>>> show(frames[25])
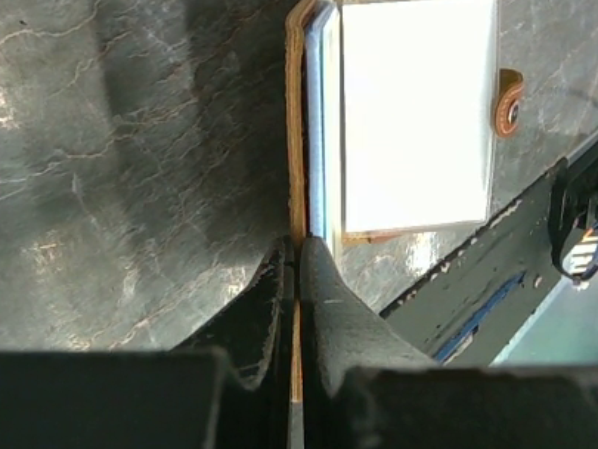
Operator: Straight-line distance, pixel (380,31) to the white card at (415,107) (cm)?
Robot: 2.6 centimeters
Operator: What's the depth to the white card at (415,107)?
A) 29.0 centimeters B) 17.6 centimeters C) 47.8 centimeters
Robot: B
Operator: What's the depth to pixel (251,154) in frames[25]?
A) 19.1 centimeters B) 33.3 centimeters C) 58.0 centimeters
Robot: A
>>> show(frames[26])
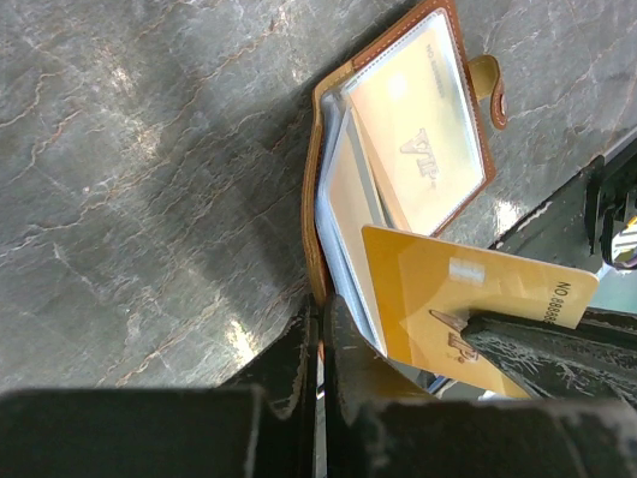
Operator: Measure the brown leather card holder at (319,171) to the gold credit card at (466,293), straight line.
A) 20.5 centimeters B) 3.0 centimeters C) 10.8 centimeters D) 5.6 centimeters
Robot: D
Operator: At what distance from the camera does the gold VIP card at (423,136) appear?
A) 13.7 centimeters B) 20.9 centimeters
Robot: B
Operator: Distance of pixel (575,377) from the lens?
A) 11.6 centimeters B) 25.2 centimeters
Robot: A
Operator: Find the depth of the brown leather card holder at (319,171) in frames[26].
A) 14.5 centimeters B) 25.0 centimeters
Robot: A
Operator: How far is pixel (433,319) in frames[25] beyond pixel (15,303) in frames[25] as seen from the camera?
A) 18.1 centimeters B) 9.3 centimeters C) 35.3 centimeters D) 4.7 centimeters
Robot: A
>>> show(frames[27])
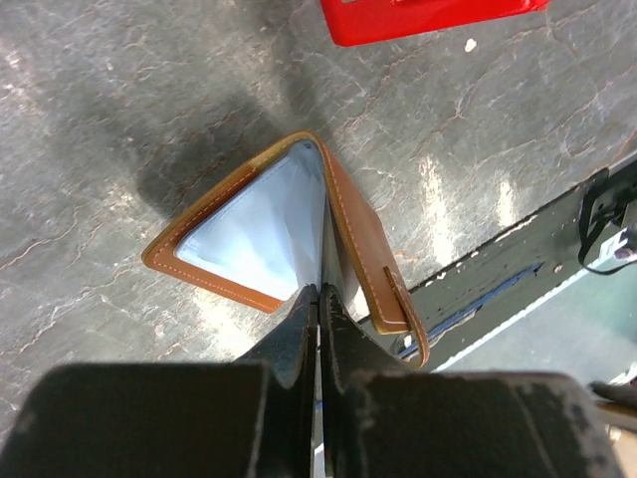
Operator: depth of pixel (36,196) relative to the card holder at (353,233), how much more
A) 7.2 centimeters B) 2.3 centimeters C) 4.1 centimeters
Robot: B
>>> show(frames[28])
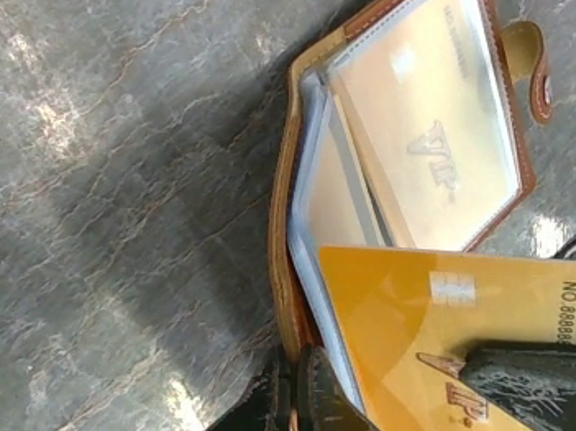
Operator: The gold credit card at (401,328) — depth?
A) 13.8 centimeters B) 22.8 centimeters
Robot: A
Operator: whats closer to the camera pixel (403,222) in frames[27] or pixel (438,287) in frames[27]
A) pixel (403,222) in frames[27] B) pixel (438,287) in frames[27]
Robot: A
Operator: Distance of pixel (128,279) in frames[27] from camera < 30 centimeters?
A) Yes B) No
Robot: A
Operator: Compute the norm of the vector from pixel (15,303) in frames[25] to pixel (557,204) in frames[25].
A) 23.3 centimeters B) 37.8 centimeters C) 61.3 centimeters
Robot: B
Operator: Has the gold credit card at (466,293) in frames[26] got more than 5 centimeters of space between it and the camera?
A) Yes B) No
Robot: A
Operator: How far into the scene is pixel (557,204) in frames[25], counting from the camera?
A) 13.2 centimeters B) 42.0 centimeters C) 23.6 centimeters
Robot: B
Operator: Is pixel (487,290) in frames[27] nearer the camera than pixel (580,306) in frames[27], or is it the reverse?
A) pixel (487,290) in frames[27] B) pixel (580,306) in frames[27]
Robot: A
